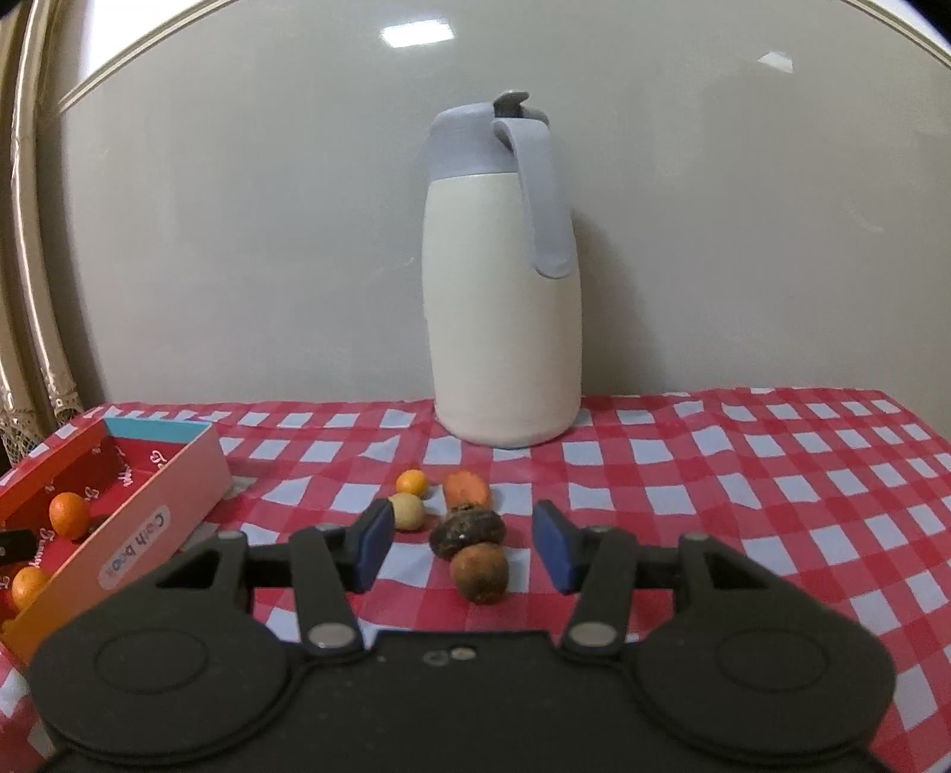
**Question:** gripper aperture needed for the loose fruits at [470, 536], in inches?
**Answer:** 0.8 inches

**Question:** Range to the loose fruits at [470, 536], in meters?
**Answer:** 0.222 meters

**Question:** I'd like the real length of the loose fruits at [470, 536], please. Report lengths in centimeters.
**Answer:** 4.1 centimeters

